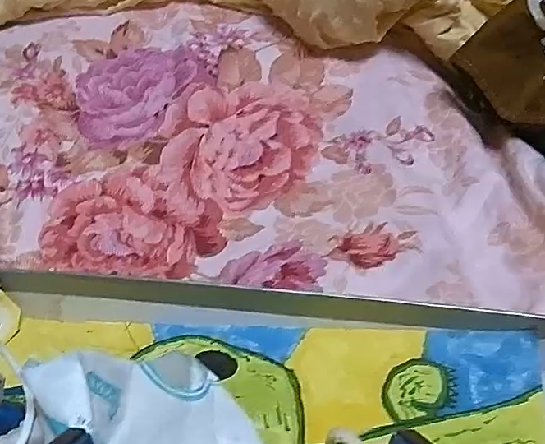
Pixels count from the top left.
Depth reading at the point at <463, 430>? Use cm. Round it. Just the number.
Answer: 27
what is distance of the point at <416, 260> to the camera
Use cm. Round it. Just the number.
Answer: 39
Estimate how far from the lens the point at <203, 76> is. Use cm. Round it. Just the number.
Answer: 55
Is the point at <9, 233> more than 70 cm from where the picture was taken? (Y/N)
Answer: N
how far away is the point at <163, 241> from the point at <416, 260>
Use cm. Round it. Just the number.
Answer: 18
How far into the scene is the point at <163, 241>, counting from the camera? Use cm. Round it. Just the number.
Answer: 44
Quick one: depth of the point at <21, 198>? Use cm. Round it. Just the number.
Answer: 46
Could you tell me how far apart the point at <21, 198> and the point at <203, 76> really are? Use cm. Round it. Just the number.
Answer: 20
